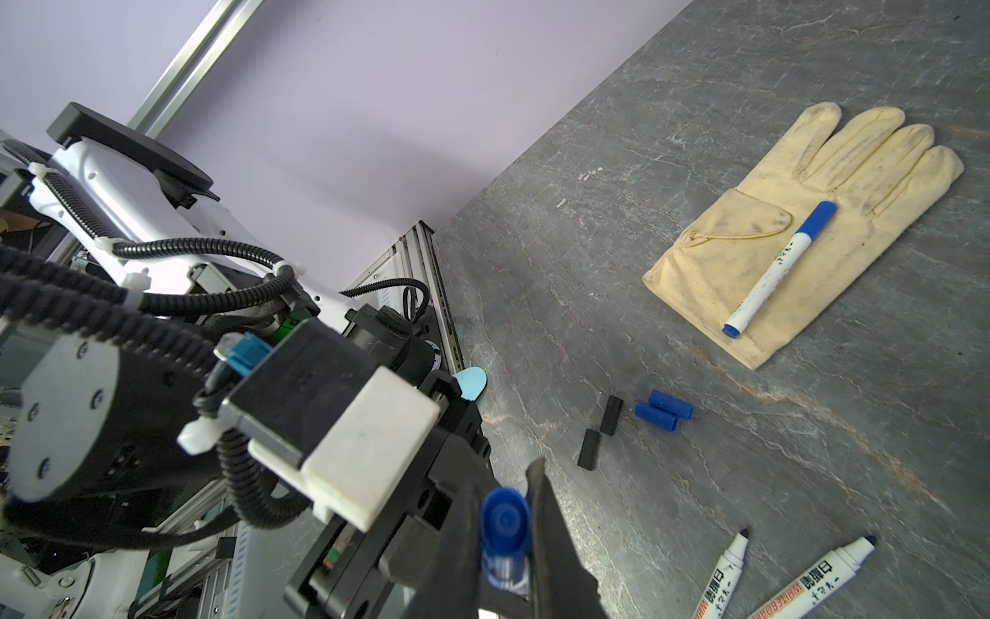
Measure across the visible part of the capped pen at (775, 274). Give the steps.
Real size ≈ 14.0 cm
Endpoints: (728, 335), (831, 202)
Apparent size = √((831 - 728)² + (335 - 202)²) = 168 px
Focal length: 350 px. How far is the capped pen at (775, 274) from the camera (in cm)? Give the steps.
Distance = focal length · real size / apparent size = 350 · 14.0 / 168 = 29.2 cm
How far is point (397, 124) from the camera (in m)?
0.579
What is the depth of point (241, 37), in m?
0.458
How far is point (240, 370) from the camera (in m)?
0.102
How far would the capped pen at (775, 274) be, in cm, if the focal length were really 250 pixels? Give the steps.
Distance = focal length · real size / apparent size = 250 · 14.0 / 168 = 20.8 cm
